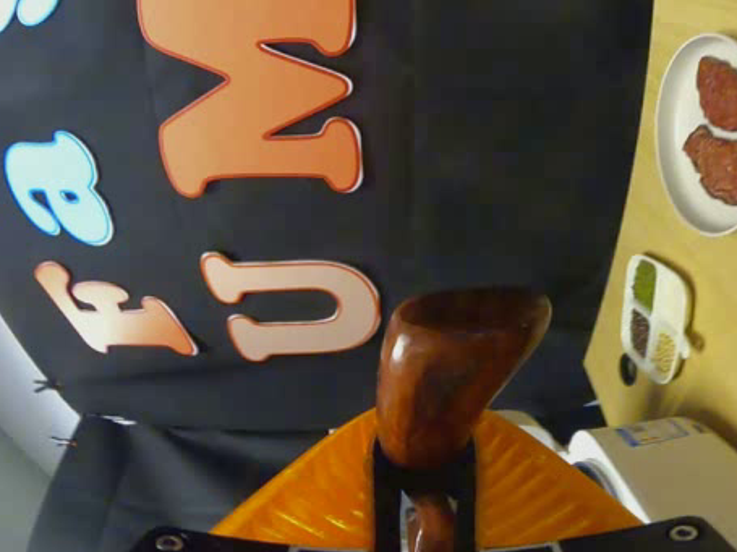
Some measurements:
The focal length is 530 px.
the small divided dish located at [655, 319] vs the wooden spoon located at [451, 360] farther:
The small divided dish
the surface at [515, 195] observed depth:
73.5cm
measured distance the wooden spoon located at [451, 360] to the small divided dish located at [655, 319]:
62.2cm
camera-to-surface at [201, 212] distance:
74.5cm
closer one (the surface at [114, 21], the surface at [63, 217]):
The surface at [114, 21]
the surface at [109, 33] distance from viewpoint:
56.6cm
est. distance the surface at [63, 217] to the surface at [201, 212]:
26.1cm
